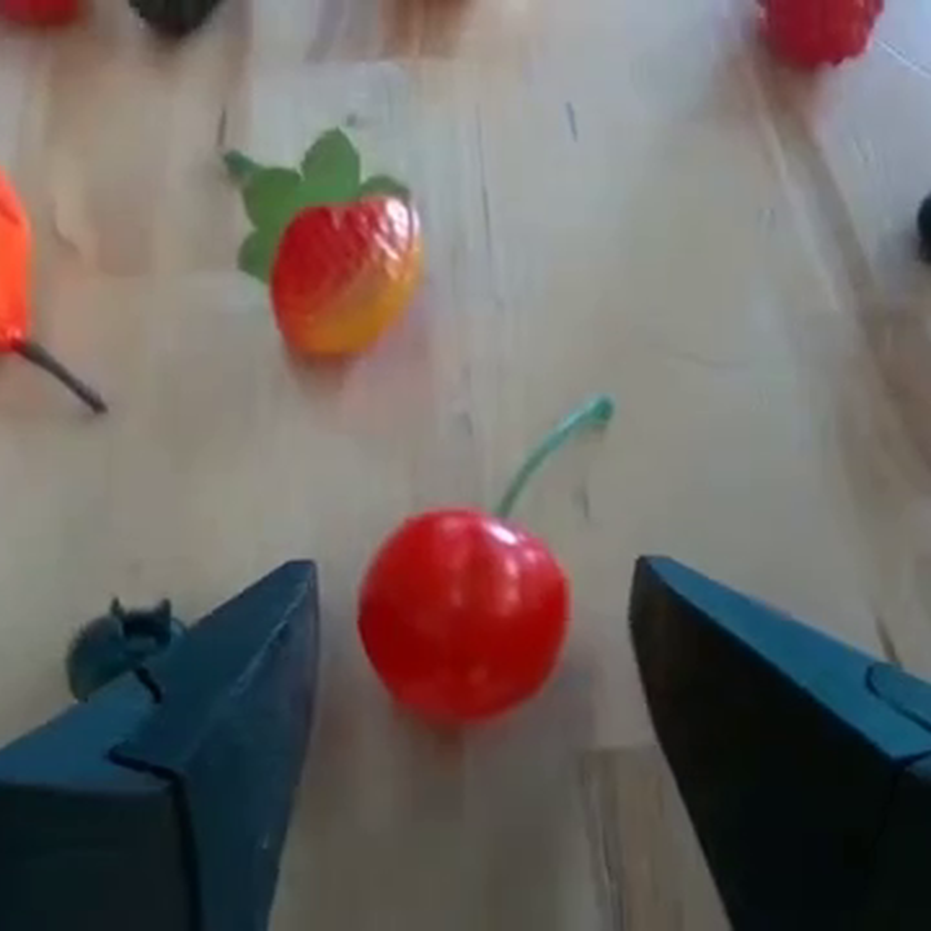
Q: My fingers vs the cherry at 464,614: how far apart, left to right in mm? Number only. Use signs: + is right.
A: -4
